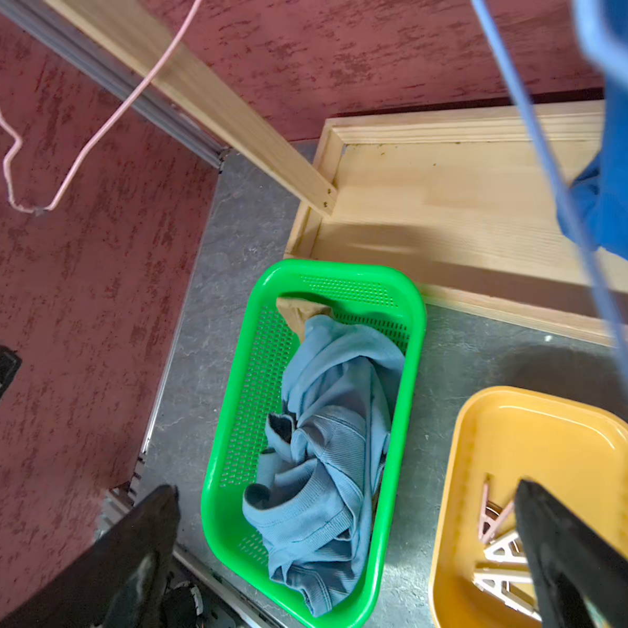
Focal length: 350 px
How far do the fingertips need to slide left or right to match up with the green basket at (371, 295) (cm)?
right by 3.6 cm
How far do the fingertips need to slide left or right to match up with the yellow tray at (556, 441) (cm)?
right by 22.9 cm
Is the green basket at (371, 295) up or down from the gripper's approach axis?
down
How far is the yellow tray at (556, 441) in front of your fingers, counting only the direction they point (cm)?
21.9 cm
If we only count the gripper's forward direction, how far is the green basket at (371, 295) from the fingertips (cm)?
37.5 cm
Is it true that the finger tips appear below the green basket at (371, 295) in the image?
yes
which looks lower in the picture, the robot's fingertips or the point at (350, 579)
the point at (350, 579)
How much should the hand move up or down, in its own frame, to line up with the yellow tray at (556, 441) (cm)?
down by 20.3 cm
